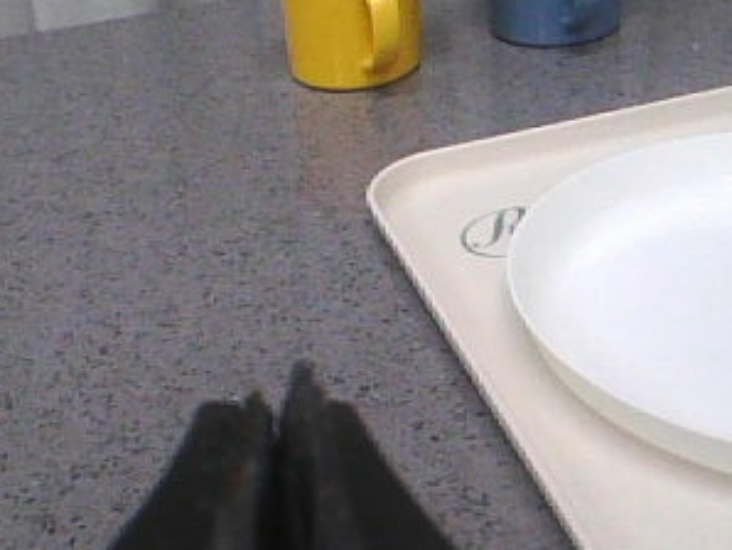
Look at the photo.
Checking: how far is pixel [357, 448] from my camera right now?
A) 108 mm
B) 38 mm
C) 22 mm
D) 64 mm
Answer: A) 108 mm
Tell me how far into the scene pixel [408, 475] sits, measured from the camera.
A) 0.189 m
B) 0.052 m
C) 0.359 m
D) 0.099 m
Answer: C) 0.359 m
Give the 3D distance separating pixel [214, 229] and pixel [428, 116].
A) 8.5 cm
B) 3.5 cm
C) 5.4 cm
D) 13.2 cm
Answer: D) 13.2 cm
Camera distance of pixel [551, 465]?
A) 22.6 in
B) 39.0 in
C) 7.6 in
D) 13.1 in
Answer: D) 13.1 in
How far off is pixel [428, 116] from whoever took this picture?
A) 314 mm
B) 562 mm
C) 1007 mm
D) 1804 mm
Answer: B) 562 mm
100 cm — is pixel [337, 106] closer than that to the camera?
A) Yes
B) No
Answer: A) Yes
